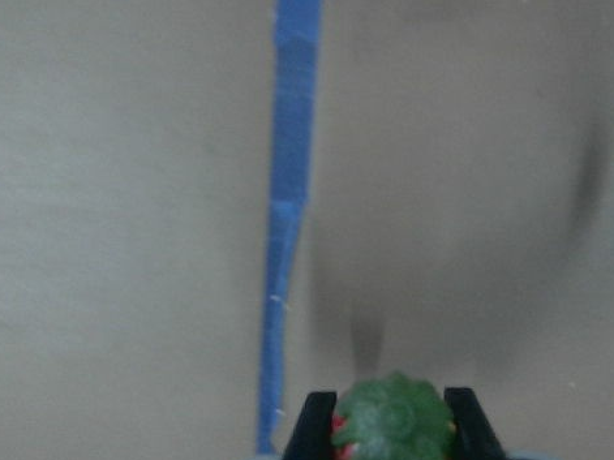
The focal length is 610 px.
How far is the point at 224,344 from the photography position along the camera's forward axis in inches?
6.64

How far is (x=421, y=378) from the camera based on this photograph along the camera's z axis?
0.172 m

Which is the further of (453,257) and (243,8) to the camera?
(453,257)

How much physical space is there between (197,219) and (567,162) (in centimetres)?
9.6

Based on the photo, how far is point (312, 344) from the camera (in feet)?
0.554

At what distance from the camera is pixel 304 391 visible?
6.85 inches

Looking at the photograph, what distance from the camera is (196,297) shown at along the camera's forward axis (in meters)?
0.164

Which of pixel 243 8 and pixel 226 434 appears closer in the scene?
pixel 243 8

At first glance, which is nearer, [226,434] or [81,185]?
[81,185]

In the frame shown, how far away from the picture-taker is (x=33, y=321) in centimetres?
16.5

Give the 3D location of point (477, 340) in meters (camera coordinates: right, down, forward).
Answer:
(0.048, 0.031, 0.169)

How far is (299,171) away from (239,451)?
86mm

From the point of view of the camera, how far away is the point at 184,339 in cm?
16.8

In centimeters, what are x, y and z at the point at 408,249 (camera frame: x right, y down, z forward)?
(2.7, 0.5, 15.9)

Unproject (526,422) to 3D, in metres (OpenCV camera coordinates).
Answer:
(0.065, 0.057, 0.178)

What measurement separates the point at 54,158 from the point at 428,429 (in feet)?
0.357

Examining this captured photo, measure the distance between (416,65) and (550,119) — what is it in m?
0.037

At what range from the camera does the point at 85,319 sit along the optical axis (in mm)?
166

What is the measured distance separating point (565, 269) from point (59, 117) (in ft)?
0.444

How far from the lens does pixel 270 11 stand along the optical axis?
139 millimetres

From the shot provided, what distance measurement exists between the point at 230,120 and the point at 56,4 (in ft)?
0.151
